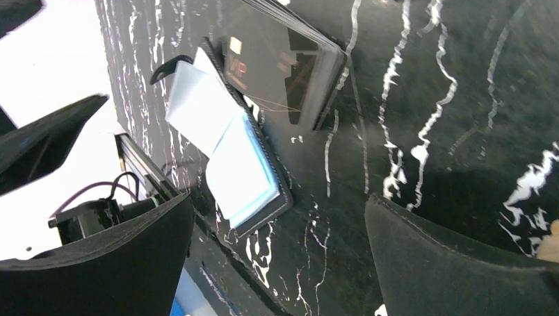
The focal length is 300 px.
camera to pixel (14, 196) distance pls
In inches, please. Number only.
25.5

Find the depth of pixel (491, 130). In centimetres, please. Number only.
10.9

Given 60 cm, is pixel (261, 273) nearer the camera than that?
yes

